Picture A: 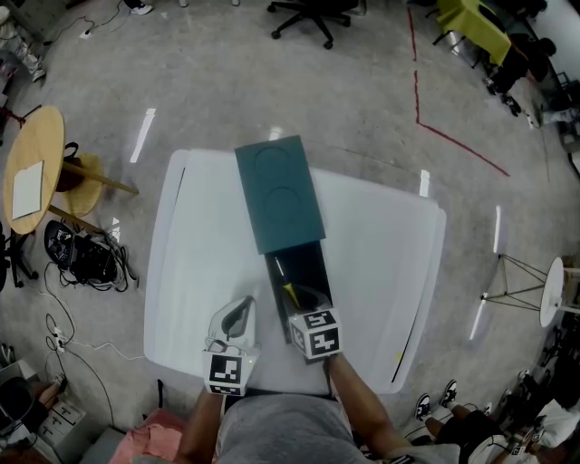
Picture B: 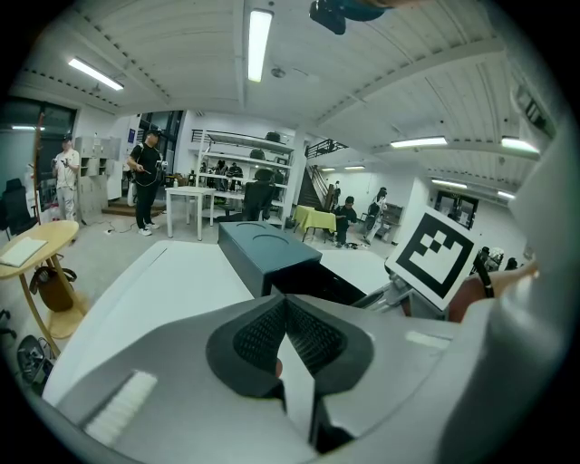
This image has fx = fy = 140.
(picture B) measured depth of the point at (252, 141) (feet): 8
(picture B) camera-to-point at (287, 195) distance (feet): 11
